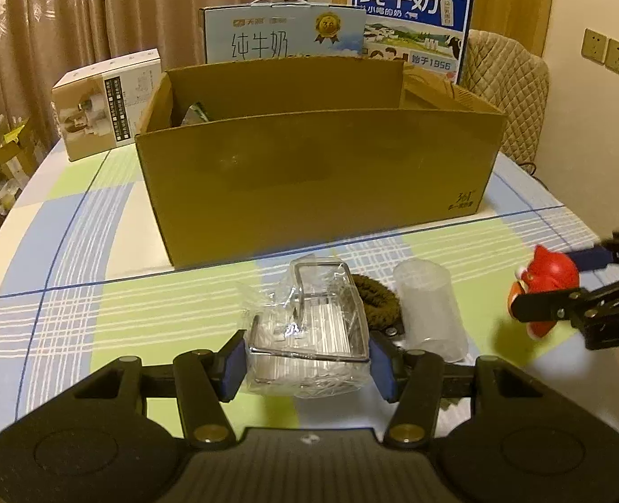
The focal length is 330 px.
Query: depth from camera for the white box at x=103, y=102
I need it in millimetres. No need to be exact. Reply in plain English.
Result: Roughly 406 mm.
Query: Tell me by how much the padded chair at x=507, y=93 is farther from the camera than the open cardboard box at x=318, y=183. I need it in millimetres. No need to be exact. Reply in plain English.
Result: My estimate is 436 mm.
Query: Tell me the distance from the camera to the checked tablecloth at x=94, y=295. I need it in millimetres. No need to be exact. Reply in plain English.
Result: It's about 257 mm away.
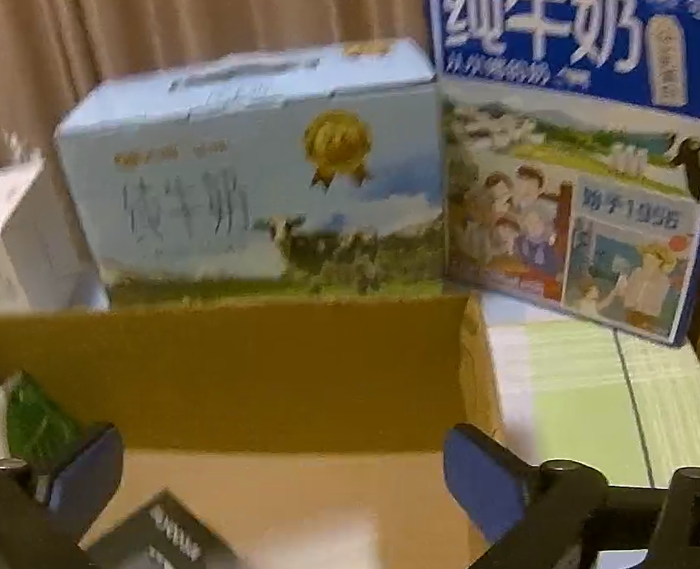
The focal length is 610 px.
Query: depth from camera for point x=382, y=173
I need it in millimetres. No need to be exact. Reply in plain English.
Result: Roughly 430 mm.
Query: Tell me by how much point x=181, y=58 is farther from the camera than point x=326, y=86. I need it in millimetres. No need to be exact. Reply in plain English.
Result: My estimate is 900 mm.
Query: Tell me the distance from the camera to point x=520, y=130. I need it in millimetres. No need to be exact. Reply in plain English.
Result: It's about 436 mm away.
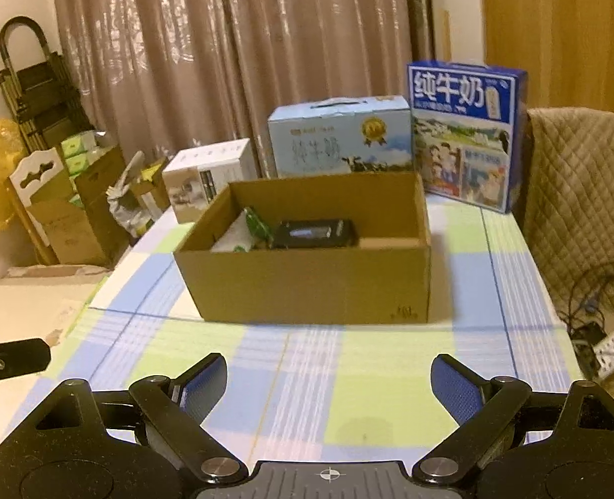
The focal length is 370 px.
Query: depth from camera for the green-and-white packet at x=256, y=223
I need it in millimetres. No need to be exact. Reply in plain English.
Result: Roughly 661 mm.
Query: Tell me the distance from the camera to point x=403, y=264. I need it in millimetres. No need to be exact. Reply in plain English.
Result: It's about 429 mm away.
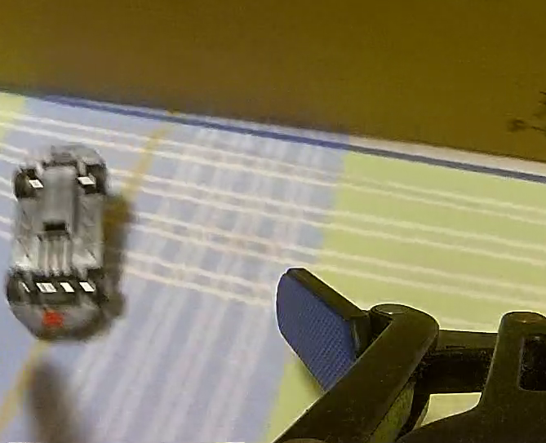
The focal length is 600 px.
Query: depth from camera for point x=485, y=96
I need it in millimetres. No need to be exact. Reply in plain English.
Result: Roughly 212 mm.
Query: Tell me the distance from the camera to point x=505, y=218. I need it in millimetres. No need to be exact. Reply in plain English.
Result: It's about 217 mm away.
